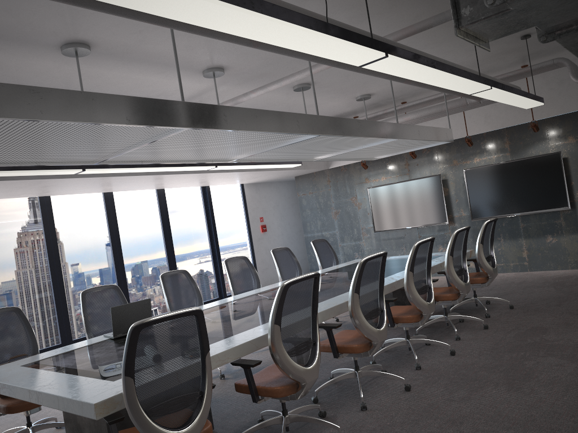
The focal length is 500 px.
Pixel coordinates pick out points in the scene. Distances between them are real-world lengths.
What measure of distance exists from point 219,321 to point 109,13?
267 centimetres

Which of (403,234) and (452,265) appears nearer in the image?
(452,265)

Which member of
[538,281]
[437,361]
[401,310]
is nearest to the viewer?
[437,361]

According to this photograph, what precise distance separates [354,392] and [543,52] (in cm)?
576

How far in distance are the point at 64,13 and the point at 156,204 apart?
6329 mm

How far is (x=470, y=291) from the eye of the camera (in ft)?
25.5

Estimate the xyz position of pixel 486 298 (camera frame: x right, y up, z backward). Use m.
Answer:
(2.52, -1.04, -6.36)

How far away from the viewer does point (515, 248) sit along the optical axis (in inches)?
346

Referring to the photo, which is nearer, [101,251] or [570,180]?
[570,180]

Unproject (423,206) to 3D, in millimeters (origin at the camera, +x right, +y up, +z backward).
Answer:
(2592, 191, -9680)

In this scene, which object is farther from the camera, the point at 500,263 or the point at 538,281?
the point at 500,263

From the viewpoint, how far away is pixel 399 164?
33.0 ft

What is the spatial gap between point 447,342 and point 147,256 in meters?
6.21

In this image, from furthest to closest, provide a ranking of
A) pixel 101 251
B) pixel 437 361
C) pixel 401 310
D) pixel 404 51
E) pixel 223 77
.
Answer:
pixel 101 251 > pixel 223 77 > pixel 401 310 > pixel 437 361 > pixel 404 51

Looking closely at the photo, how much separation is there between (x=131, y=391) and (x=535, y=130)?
744 centimetres

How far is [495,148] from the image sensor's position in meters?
8.84

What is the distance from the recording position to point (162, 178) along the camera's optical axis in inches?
322

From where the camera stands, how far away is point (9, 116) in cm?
266

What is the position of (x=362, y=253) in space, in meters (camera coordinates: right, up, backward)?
(1.58, -0.81, -10.82)

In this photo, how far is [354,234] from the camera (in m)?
10.9

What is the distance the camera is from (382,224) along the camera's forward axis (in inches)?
405

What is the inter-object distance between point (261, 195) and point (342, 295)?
7.57 m

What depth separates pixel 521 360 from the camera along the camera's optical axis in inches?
172
